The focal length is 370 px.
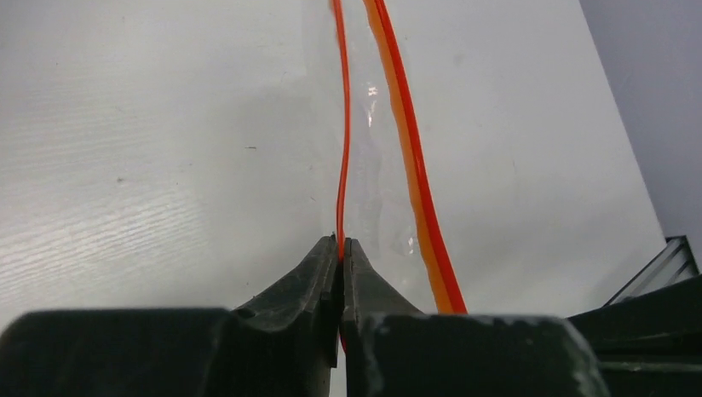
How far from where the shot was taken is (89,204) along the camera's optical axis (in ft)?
0.75

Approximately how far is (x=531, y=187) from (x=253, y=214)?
0.34 metres

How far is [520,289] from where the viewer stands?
404mm

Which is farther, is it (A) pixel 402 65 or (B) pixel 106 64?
(A) pixel 402 65

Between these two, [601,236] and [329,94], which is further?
[601,236]

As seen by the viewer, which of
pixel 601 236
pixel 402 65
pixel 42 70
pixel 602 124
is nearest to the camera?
pixel 42 70

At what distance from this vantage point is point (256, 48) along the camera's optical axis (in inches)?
11.95

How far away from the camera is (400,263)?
335 millimetres

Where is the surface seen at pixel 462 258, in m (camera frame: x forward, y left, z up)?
(0.371, -0.112, -0.061)

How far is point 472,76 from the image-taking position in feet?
1.40

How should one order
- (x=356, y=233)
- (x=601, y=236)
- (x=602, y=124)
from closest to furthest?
(x=356, y=233) → (x=601, y=236) → (x=602, y=124)

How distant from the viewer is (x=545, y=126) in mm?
480

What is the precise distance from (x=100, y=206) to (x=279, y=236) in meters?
0.12

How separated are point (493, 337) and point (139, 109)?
0.28m

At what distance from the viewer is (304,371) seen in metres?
0.06

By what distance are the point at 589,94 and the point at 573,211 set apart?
0.20m

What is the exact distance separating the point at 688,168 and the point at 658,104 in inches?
4.31

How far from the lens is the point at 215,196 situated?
26.8 centimetres

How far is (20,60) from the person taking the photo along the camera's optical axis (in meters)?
0.23

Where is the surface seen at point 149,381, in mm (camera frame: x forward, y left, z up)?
(30, 17, -15)

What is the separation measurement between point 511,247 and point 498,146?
0.385 ft

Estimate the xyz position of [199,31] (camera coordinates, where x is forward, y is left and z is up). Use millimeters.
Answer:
(283, 116, 128)

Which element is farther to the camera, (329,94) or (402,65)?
(402,65)
